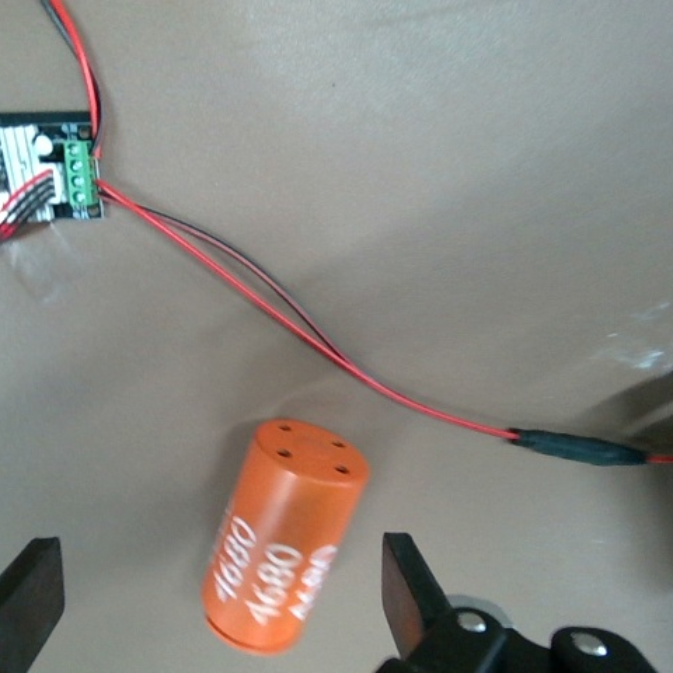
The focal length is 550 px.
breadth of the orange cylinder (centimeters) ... 4.3
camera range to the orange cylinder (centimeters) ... 18.7
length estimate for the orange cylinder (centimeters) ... 8.9
